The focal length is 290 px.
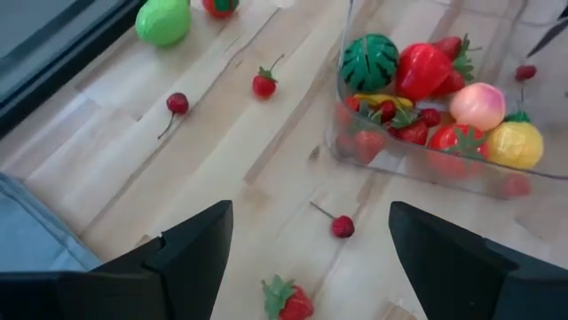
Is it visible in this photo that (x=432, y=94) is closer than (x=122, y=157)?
No

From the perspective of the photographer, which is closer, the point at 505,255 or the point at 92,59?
the point at 505,255

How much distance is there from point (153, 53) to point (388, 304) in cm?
37.2

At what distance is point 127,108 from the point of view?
0.32m

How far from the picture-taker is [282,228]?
0.929 ft

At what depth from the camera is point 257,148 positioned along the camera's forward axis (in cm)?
31.0

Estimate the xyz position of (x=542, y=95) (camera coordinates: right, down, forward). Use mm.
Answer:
(326, -85, 361)

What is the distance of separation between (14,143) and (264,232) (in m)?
0.27

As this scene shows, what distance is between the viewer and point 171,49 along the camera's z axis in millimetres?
344

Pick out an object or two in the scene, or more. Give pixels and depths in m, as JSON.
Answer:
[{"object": "striped melon", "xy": [370, 60], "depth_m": 0.290}, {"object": "strawberry", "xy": [288, 300], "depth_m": 0.242}, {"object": "stemmed cherry", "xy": [343, 226], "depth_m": 0.274}]

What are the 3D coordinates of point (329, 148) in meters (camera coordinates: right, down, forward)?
(0.047, -0.015, 0.316)

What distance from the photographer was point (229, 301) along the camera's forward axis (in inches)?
10.16

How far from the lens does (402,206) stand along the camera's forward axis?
0.10 metres

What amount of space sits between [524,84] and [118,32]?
0.51 meters

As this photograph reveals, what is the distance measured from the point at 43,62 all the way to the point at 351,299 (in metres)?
0.40

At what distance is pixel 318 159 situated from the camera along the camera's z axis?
1.019 ft

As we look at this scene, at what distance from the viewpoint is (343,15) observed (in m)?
0.38

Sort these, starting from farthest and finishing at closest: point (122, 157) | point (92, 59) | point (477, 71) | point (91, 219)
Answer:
1. point (477, 71)
2. point (92, 59)
3. point (122, 157)
4. point (91, 219)
